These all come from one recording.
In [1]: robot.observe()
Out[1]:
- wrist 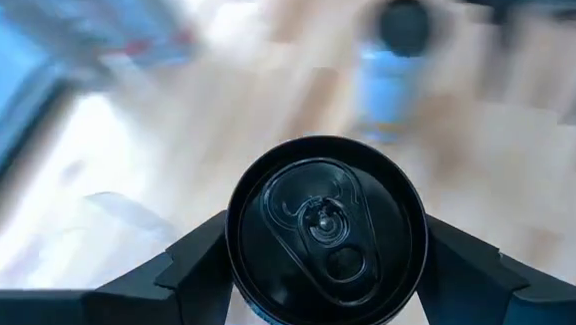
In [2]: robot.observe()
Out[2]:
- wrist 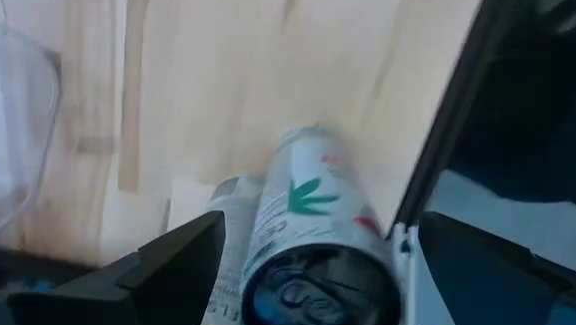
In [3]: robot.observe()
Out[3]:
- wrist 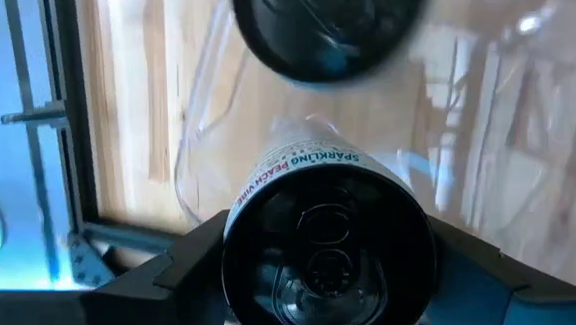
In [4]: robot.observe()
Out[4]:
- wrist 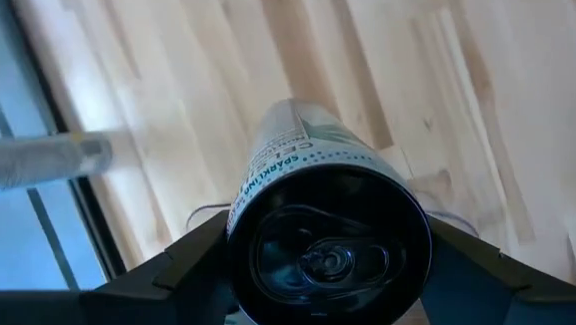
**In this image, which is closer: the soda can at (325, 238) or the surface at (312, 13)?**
the soda can at (325, 238)

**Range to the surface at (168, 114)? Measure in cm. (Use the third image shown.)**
29.8 centimetres

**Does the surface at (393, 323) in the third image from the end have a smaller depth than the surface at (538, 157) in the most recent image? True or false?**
true

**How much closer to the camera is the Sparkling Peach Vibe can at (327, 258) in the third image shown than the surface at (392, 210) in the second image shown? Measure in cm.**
18.5 centimetres

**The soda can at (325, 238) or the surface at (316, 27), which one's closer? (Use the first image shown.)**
the soda can at (325, 238)

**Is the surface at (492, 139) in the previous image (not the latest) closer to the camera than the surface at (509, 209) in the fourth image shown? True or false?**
true

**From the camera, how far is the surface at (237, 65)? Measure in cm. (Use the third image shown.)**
26.7 centimetres

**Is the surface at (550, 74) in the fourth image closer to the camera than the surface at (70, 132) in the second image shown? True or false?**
false

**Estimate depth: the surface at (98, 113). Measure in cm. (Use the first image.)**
45.0 centimetres

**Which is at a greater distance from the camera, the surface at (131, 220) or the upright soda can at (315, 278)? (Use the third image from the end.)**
the surface at (131, 220)

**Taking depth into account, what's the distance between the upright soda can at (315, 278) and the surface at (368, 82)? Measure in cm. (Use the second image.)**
16.6 centimetres

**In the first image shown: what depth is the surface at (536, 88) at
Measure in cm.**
35.5 centimetres

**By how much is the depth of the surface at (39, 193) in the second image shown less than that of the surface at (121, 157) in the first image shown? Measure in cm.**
15.0 centimetres

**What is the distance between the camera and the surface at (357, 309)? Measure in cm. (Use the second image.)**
10.5 centimetres

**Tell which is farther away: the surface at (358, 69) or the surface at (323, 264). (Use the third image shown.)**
the surface at (358, 69)

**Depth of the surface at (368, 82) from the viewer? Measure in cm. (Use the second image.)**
23.0 centimetres

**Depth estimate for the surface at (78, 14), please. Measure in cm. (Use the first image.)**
35.9 centimetres

